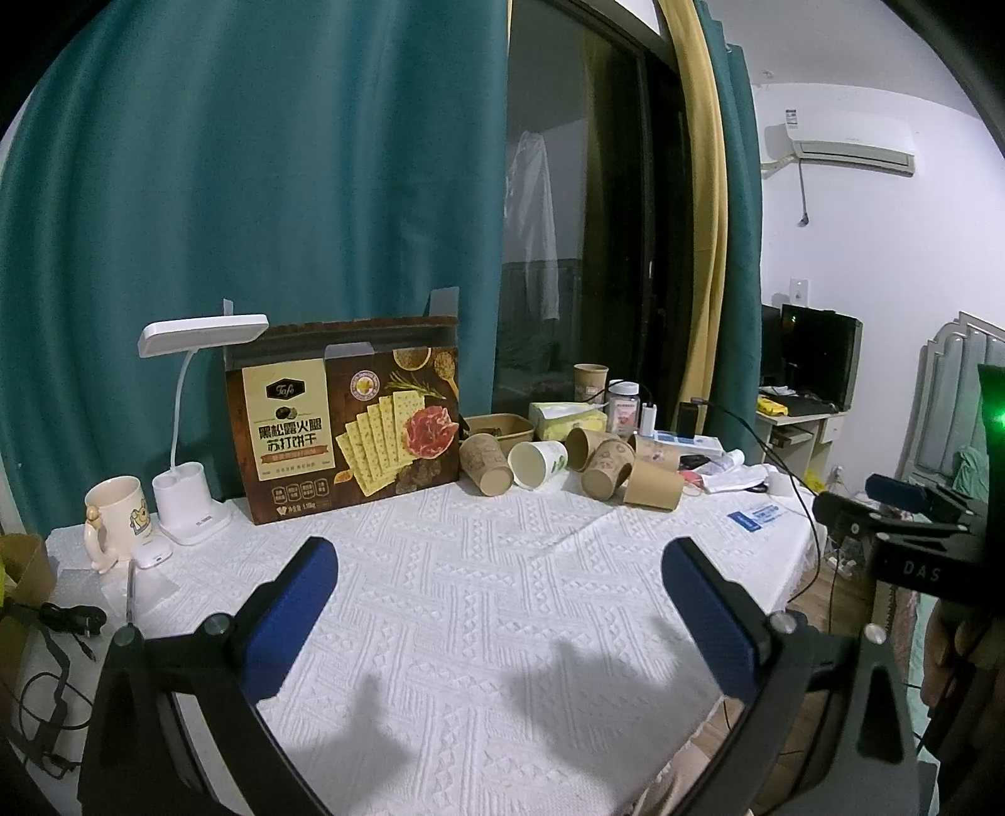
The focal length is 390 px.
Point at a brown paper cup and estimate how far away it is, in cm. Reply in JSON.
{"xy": [483, 460], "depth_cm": 59.0}
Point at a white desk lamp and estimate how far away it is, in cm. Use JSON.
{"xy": [190, 516], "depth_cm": 40.9}
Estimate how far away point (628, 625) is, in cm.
33.1
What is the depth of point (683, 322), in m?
1.148
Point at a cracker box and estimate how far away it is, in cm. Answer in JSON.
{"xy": [343, 415], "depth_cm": 49.7}
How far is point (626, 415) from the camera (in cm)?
81.3
